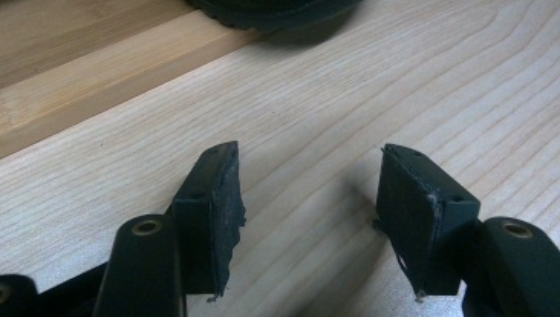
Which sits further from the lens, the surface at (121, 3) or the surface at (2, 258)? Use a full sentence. Of the surface at (2, 258) and the surface at (121, 3), the camera is farther from the surface at (121, 3).
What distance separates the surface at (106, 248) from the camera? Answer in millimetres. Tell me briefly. The camera depth at the surface at (106, 248) is 102 mm.
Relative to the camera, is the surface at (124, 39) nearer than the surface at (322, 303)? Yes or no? no
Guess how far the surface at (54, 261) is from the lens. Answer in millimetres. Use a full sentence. The z-distance from the camera to the surface at (54, 261) is 100 mm.
